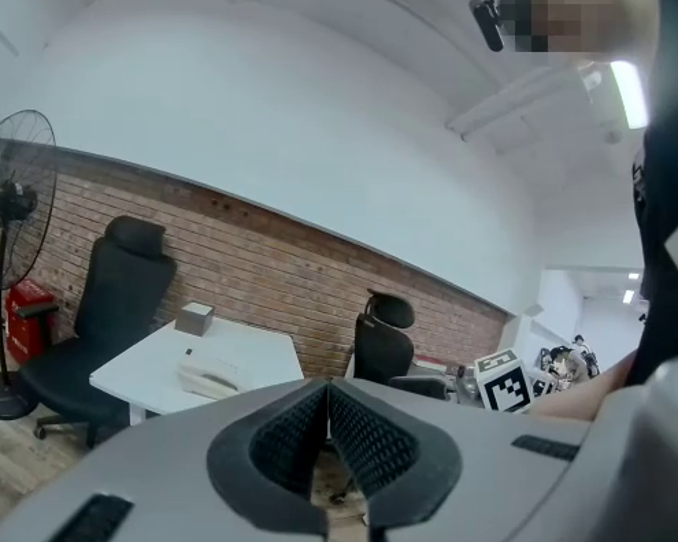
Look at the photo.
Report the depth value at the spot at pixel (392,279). 1.50 meters
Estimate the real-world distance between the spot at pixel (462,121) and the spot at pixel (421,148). 0.62 meters
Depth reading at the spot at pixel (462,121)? 1.48 meters
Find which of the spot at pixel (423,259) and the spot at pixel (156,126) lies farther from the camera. The spot at pixel (423,259)
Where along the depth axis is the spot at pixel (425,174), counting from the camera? 1.44 meters
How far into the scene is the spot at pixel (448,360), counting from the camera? 1.81 meters
